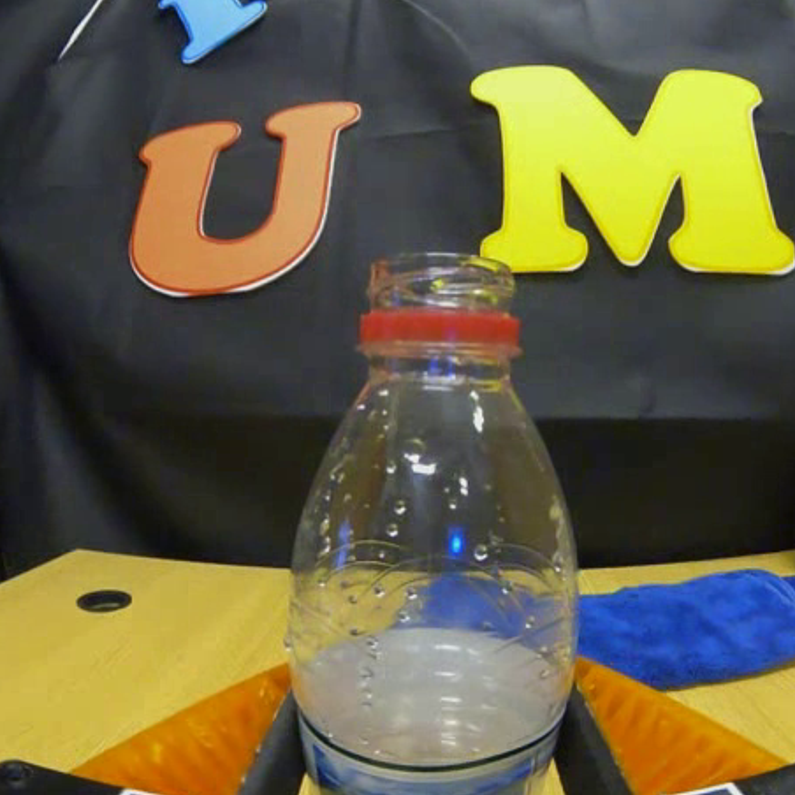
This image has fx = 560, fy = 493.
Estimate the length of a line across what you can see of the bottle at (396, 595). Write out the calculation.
True size ≈ 5.4 cm
Opposite edges: (292, 595), (576, 595)
Apparent size = 576 - 292 = 284 px
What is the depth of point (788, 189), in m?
0.475
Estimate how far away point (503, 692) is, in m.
0.094
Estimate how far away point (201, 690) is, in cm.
29.3
